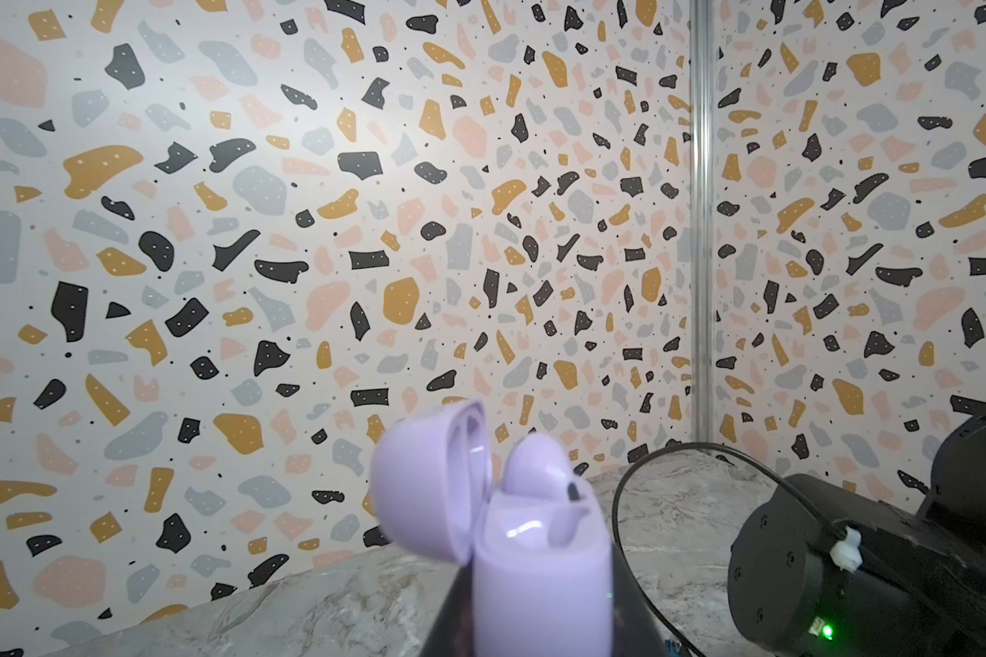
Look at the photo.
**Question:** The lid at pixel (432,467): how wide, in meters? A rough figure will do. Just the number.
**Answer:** 0.02

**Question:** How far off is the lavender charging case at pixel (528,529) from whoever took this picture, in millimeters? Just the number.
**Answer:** 78

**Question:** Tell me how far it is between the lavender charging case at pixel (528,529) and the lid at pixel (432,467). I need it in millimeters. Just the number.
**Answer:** 19

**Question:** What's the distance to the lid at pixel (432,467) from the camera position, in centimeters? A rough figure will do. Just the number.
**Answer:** 8

